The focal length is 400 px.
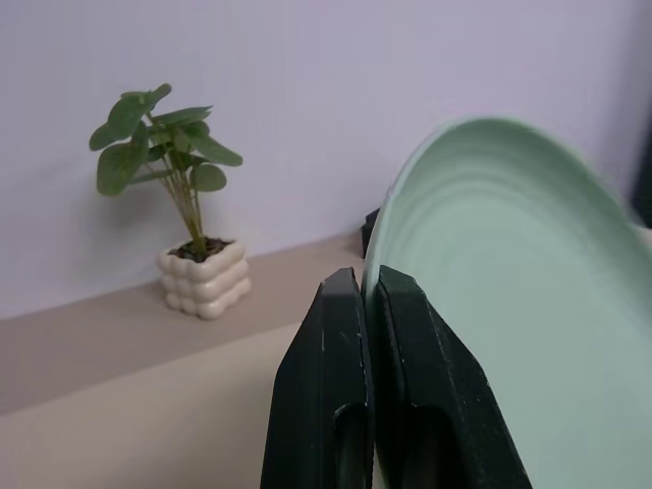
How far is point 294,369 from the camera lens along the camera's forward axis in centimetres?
6.5

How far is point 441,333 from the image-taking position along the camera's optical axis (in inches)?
2.74

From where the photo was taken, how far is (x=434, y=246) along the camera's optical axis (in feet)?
0.443

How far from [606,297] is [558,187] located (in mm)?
55

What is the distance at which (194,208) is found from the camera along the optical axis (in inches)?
19.83

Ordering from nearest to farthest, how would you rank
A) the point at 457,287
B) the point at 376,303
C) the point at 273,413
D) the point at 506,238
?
1. the point at 273,413
2. the point at 376,303
3. the point at 457,287
4. the point at 506,238

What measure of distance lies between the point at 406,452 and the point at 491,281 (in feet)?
0.322

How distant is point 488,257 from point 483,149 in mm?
42

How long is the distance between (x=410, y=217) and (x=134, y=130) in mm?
402

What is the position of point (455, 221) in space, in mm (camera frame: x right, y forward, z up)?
(47, 144, 9)

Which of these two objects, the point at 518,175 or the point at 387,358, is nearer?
the point at 387,358

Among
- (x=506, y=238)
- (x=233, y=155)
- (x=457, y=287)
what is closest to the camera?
(x=457, y=287)

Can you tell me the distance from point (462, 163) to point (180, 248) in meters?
0.460

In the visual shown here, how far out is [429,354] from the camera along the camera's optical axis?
0.066 m

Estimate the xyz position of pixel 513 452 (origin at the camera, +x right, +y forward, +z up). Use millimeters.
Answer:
(26, 55, -29)

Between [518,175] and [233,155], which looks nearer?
[518,175]

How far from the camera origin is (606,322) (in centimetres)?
17.6

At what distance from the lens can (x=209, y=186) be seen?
0.512 metres

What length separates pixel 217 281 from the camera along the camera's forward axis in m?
0.502

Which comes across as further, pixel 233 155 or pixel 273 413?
pixel 233 155

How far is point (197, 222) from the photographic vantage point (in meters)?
0.510

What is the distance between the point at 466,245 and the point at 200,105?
49.9 cm

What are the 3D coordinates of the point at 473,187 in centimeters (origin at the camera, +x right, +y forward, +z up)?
(5.6, 15.3, 2.2)
